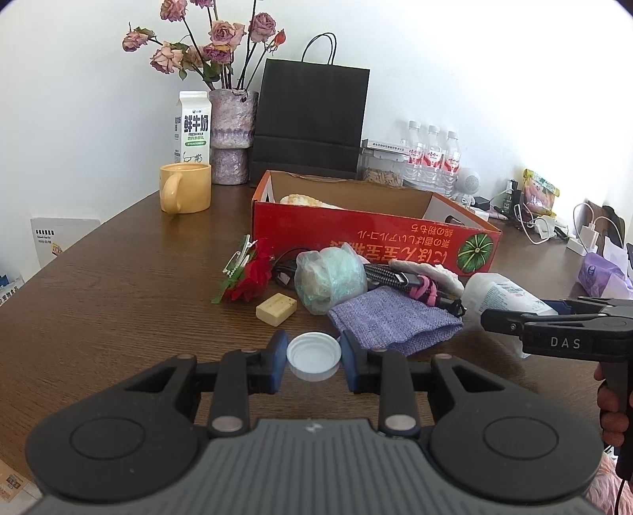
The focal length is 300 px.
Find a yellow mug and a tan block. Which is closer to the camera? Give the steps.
Yellow mug: at (184, 188), depth ≈ 44.6 cm
Tan block: at (276, 308), depth ≈ 24.2 cm
Compare the depths: 24.2 < 44.6
Closer to the camera: tan block
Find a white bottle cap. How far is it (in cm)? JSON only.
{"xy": [314, 356], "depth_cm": 12.6}
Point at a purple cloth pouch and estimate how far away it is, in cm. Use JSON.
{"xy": [391, 319], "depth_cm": 21.7}
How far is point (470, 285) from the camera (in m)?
0.243
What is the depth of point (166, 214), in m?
0.461
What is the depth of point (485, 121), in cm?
73.8
